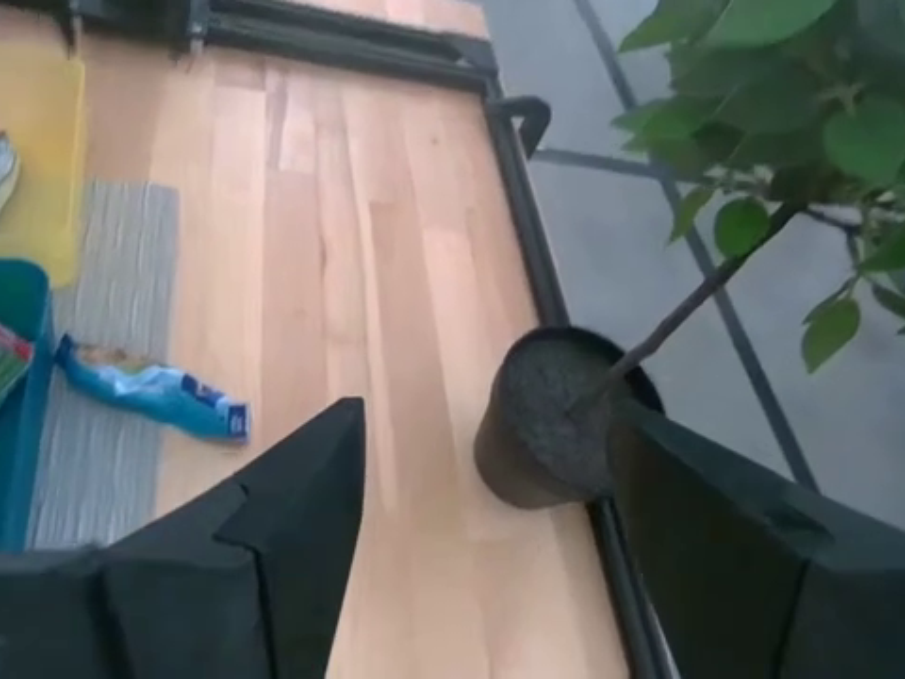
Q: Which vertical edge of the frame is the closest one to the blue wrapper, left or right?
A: Left.
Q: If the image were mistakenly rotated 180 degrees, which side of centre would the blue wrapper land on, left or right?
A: Right.
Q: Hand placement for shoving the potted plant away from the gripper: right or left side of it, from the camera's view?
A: Left.
